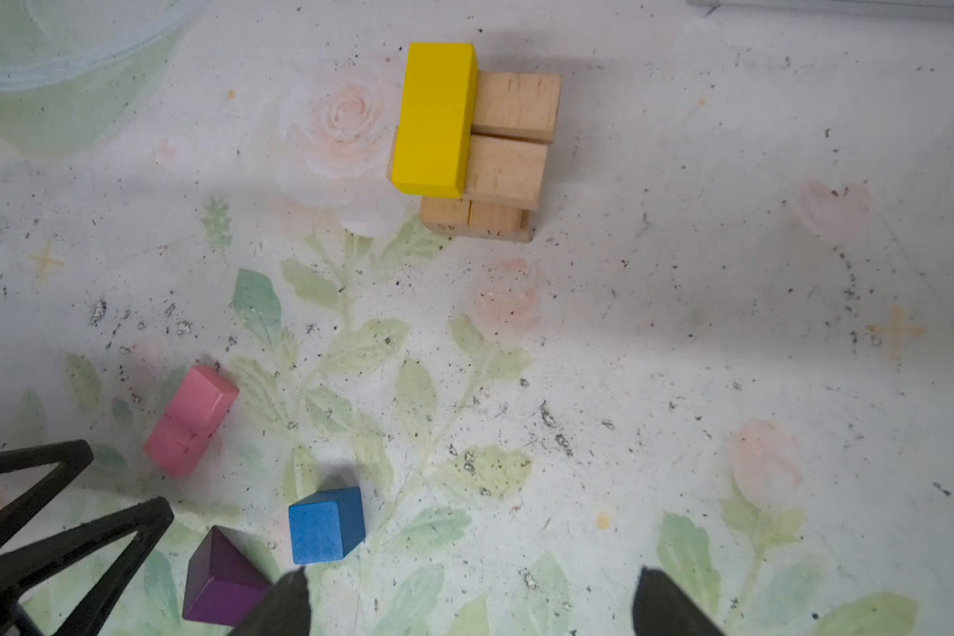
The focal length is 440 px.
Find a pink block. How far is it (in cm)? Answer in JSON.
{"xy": [196, 411], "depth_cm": 27.4}
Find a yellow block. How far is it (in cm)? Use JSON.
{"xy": [439, 103], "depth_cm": 19.3}
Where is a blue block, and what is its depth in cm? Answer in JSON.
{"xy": [328, 524], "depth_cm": 23.9}
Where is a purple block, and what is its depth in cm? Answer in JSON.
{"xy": [227, 585], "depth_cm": 25.6}
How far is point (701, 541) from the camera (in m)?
0.235
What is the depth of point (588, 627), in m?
0.241
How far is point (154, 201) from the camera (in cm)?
30.6
